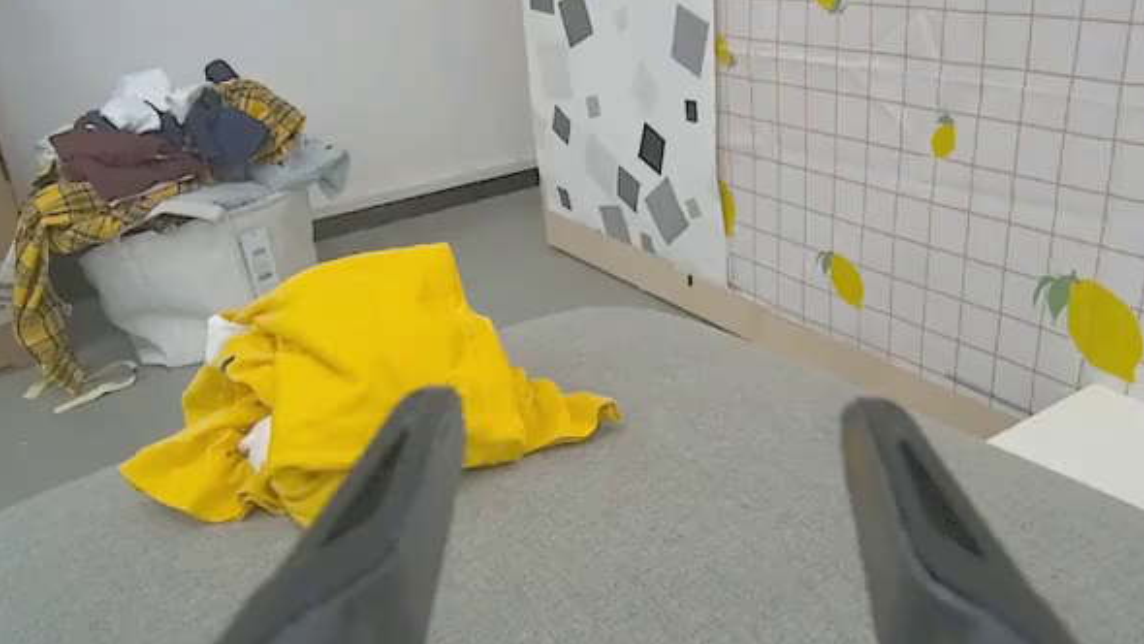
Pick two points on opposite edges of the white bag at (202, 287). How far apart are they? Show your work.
Physical span ≈ 33.6 cm
Opposite edges: (108, 315), (315, 256)
Apparent span = √((315 - 108)² + (315 - 256)²) = 215 px
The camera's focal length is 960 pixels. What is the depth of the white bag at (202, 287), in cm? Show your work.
Distance = focal length × physical span / apparent span = 960 × 33.6 / 215 = 150.0 cm
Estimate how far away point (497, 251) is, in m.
1.887
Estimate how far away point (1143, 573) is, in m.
0.379
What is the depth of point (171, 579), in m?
0.426
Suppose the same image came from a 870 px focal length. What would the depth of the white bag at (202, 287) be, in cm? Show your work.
Distance = focal length × physical span / apparent span = 870 × 33.6 / 215 = 136.0 cm
